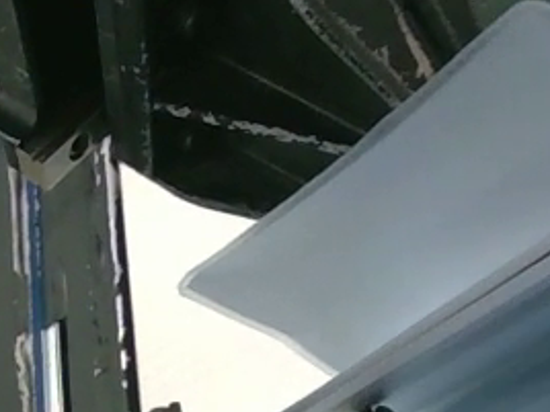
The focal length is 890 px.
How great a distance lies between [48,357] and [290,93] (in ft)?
0.706

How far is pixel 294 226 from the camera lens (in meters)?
0.146

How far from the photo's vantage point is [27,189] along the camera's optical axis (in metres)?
0.377

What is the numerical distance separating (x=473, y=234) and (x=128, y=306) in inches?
7.13

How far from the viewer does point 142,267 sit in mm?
300

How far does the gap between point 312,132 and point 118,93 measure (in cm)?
3.5

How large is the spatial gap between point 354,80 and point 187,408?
5.59 inches

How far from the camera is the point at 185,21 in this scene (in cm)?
15.6

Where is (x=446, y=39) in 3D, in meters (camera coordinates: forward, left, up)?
(0.149, -0.028, 0.027)

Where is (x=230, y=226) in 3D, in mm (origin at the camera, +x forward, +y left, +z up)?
(265, 13, -7)

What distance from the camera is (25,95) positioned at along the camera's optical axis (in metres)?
0.158

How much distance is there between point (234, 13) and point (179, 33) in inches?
0.40

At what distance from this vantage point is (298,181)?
17.3 cm

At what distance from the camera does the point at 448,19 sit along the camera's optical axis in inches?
5.85

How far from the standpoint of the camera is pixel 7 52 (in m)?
0.151

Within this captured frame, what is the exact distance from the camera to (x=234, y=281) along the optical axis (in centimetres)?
14.9

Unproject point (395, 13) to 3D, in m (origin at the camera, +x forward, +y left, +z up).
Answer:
(0.142, -0.019, 0.029)
